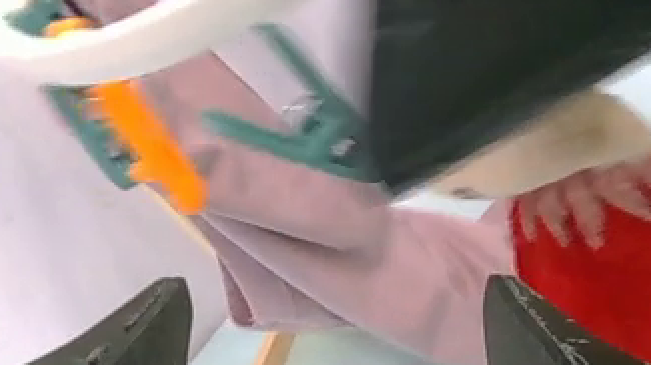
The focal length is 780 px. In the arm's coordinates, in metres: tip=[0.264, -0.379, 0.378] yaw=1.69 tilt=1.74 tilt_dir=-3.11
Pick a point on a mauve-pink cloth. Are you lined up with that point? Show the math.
Mauve-pink cloth: at (318, 260)
Where the gripper would land if lowered vertically: below the picture
Offset right in the picture: about -0.108 m
Offset up in the picture: about 0.213 m
Picture right, in the arm's axes = (cos(yaw), sin(yaw)) = (cos(1.69), sin(1.69)) = (-0.119, 0.993)
Picture up, in the arm's axes = (-sin(yaw), cos(yaw)) = (-0.993, -0.119)
Move = offset right * picture right + offset up * picture up = -0.108 * (-0.119, 0.993) + 0.213 * (-0.993, -0.119) = (-0.199, -0.133) m
New position = tip + move = (0.264, -0.379) + (-0.199, -0.133) = (0.065, -0.512) m
Distance to move = sqrt((-0.199)^2 + (-0.133)^2) = 0.239 m
Lined up (within 0.02 m)? 0.239 >= 0.02, so no
